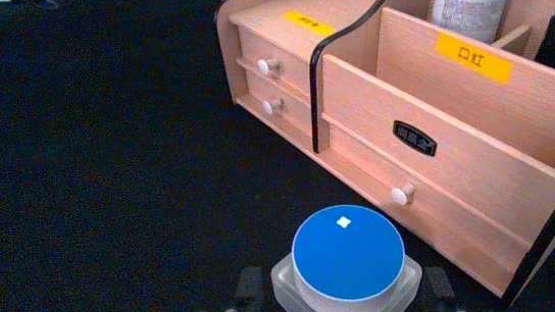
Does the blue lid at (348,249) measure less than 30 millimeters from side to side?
no
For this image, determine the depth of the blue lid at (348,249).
19.0 centimeters
